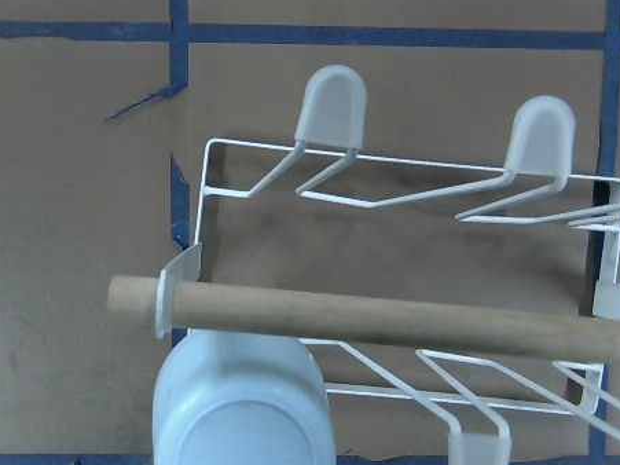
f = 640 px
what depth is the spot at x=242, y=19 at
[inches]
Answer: 13.6 inches
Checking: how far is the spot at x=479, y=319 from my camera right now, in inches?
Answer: 7.3 inches
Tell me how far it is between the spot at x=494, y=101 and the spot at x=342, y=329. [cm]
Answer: 22.5 centimetres
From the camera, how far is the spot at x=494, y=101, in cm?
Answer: 36.0 centimetres
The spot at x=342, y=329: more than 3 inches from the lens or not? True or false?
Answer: True
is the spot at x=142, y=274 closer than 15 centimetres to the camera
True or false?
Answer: False
